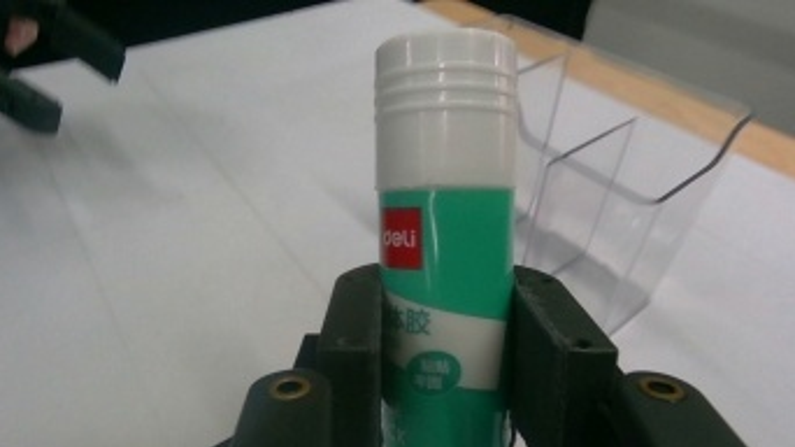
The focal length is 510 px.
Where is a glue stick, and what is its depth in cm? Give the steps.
Pixel: (445, 71)
Endpoints: (387, 293), (510, 293)
Apparent size = 510 − 387 = 123 px
Real size ≈ 2.2 cm
Distance = focal length × real size / apparent size = 510 × 2.2 / 123 = 9.1 cm
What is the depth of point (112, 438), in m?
0.202
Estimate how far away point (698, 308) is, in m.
0.254
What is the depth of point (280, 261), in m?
0.275
